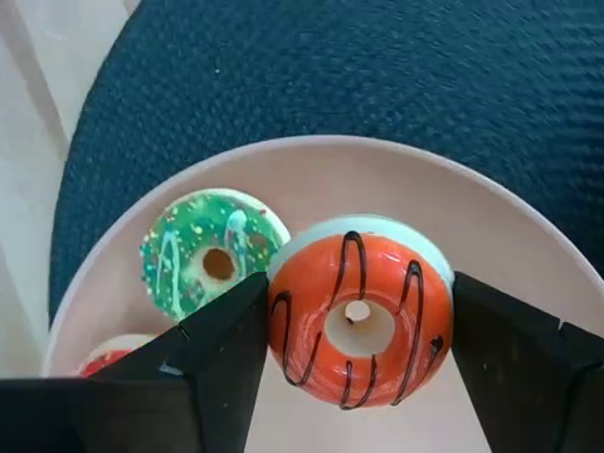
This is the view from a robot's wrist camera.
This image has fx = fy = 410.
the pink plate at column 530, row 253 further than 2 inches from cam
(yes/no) Yes
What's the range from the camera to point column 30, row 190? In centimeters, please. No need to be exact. 18 centimeters
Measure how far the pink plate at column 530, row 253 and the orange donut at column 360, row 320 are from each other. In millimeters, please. 57 millimeters
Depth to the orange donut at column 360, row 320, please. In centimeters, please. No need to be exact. 10 centimeters
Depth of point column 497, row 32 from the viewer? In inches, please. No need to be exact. 5 inches
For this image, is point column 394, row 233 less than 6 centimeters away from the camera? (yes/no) No
